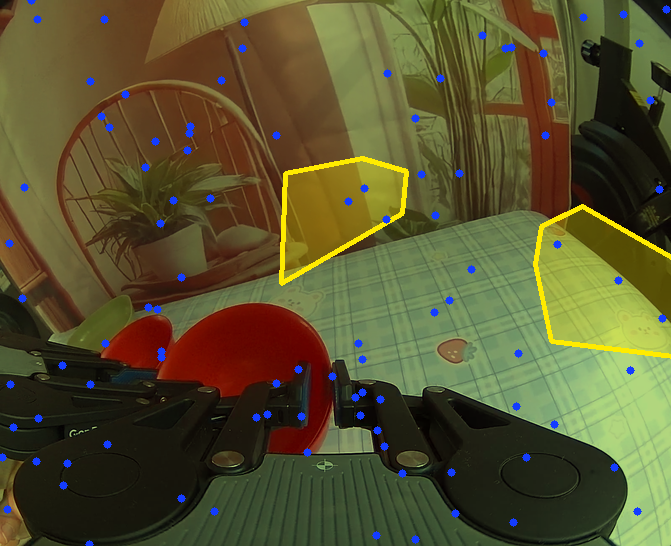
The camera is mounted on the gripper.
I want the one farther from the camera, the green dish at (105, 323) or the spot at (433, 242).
I'd go with the green dish at (105, 323).
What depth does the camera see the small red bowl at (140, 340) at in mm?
I'd estimate 311 mm.
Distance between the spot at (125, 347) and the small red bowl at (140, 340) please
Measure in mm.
22 mm
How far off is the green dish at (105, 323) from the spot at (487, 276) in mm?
It's about 536 mm.
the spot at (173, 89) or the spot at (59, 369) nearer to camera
That's the spot at (59, 369).
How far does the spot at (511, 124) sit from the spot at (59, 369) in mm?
It comes to 578 mm.
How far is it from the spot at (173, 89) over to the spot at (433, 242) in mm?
Just about 400 mm.
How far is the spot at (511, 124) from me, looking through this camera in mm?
About 357 mm from the camera.
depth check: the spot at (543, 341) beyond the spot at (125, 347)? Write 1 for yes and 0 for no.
0
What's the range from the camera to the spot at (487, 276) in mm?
Approximately 276 mm.
